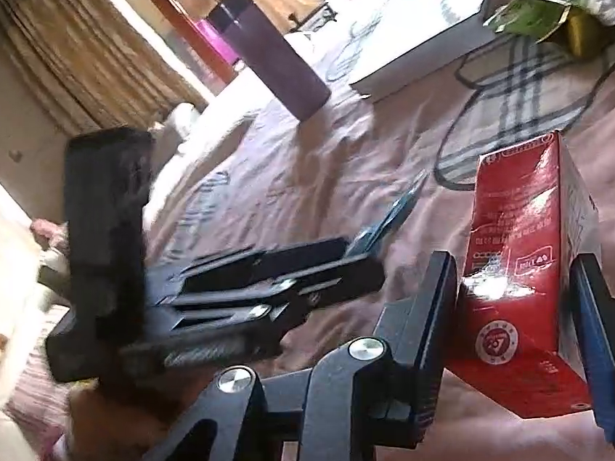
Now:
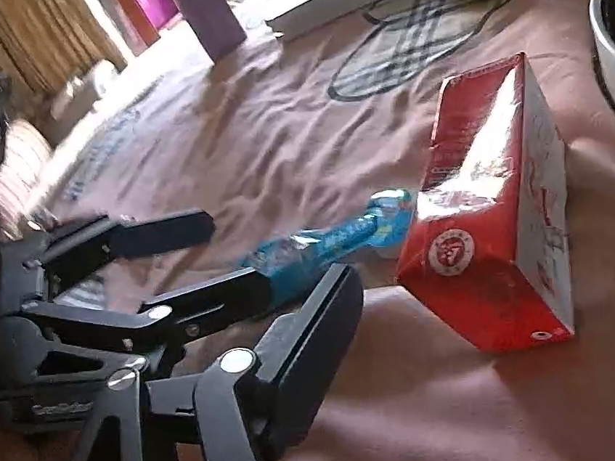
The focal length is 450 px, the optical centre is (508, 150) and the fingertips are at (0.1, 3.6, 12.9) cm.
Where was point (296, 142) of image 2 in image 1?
[410, 240]
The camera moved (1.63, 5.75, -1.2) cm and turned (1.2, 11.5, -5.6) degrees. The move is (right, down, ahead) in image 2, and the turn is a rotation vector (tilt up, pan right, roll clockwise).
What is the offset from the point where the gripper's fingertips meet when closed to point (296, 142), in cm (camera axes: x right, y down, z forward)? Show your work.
Same point in image 1: (410, 240)
Lens distortion: significant, but it mostly cancels in the depth
Corrected for the turn = (410, 240) rotated by (-1.2, -11.5, 5.6) degrees = (299, 241)
Shift in y = 241 - 142 = 99 px
Pixels from centre = 241 - 150 = 91 px
Depth = (focal length * move down - pixels from centre * move ahead) / shift = (450 * 5.75 - 91 * (-1.2)) / 99 = (2587.5 - (-109.2)) / 99 = 2696.7 / 99 = 27.2 cm
Right of the camera ~ -13.9 cm
Down from the camera ~ -0.5 cm
From the fingertips = (right, down, depth) - fingertips = (-13.9, -0.5, 27.2) - (0.1, 3.6, 12.9) = (-14.0, -4.1, 14.3) cm
Would the fingertips close on that exact spot? no
